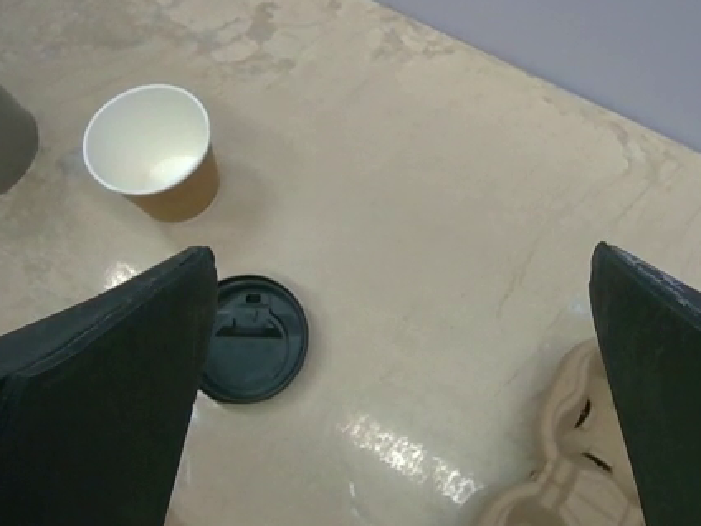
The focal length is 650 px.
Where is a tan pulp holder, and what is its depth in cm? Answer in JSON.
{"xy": [577, 518], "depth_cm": 37.9}
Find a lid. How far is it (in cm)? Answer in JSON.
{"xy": [257, 349], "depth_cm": 47.8}
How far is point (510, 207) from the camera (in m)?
0.541
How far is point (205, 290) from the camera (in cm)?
14.1
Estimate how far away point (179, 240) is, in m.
0.520
